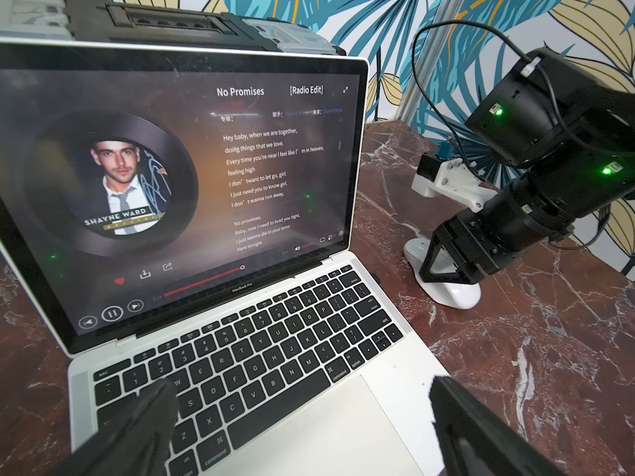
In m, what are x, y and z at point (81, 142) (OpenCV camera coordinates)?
(-0.149, -0.056, 0.159)

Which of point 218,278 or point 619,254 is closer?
point 218,278

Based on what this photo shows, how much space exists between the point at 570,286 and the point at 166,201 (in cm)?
57.4

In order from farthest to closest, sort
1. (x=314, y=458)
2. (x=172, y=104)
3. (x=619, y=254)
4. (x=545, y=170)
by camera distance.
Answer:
(x=619, y=254)
(x=545, y=170)
(x=314, y=458)
(x=172, y=104)

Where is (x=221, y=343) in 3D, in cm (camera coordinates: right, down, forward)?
(-9.1, 9.3, 24.7)

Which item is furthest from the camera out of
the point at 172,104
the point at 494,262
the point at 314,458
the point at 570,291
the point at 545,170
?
the point at 570,291

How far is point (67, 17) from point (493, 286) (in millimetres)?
568

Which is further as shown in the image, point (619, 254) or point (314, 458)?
point (619, 254)

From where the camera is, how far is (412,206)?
1.592ft

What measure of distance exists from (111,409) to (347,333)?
0.692ft

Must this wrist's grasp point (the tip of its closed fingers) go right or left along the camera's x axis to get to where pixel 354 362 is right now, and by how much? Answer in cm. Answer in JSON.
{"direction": "right", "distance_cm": 4.1}

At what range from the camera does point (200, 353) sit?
23.7 centimetres

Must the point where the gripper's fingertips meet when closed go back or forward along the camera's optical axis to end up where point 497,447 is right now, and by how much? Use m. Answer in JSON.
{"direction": "back", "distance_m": 0.029}

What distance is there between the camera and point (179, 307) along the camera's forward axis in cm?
25.2

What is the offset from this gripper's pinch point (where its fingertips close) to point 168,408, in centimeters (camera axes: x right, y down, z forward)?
(-4.6, 0.4, -0.7)

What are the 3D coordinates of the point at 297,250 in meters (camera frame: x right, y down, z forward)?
(-0.025, 0.013, 0.311)

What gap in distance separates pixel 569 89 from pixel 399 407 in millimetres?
278

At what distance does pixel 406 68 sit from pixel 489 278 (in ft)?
1.82

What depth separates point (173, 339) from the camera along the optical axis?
23.8 cm

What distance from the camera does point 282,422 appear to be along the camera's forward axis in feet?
0.72

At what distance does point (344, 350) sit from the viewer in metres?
0.27

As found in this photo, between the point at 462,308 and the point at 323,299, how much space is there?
186 mm

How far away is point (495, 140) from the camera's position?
244 millimetres

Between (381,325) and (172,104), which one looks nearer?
(172,104)

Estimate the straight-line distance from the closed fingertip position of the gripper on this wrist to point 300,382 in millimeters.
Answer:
164

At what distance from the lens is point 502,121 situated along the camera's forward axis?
233 millimetres

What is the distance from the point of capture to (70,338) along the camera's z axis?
203 mm
